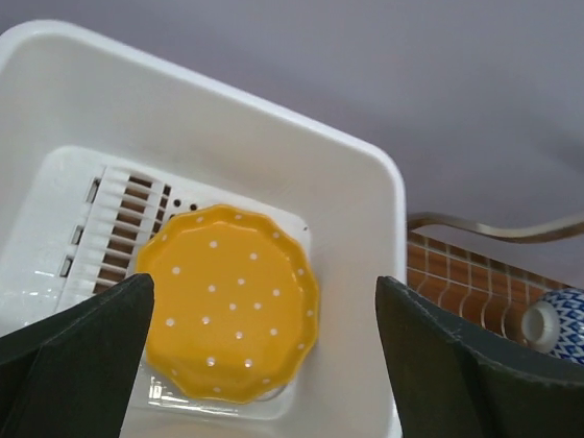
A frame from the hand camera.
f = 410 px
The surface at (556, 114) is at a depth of 36.1 centimetres.
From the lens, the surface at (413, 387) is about 10.7 centimetres away.
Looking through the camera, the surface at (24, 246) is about 35.5 centimetres away.
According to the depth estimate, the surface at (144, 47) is 35.2 centimetres from the camera.
